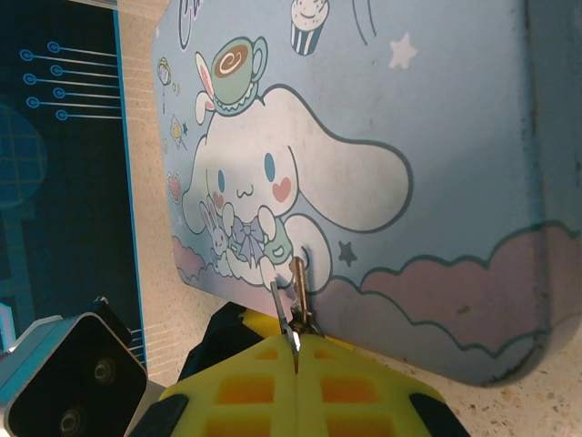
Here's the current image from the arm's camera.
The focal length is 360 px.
<question>If you measured straight from the spot at (90,276) to the spot at (39,396) with a ruler, what would you get?
1) 64.6 centimeters
2) 115.9 centimeters</question>
<answer>1</answer>
<question>How far away does the spot at (420,32) sit from the point where this was shot?
1) 4.5 centimeters
2) 6.5 centimeters</question>
<answer>2</answer>
<question>What distance is the spot at (125,190) from the camera at?
1) 126.4 centimeters
2) 231.3 centimeters
3) 69.0 centimeters</question>
<answer>3</answer>
<question>Estimate the distance between the camera and the spot at (153,218).
1) 30.5 centimeters
2) 151.7 centimeters
3) 52.1 centimeters
4) 88.9 centimeters</question>
<answer>3</answer>
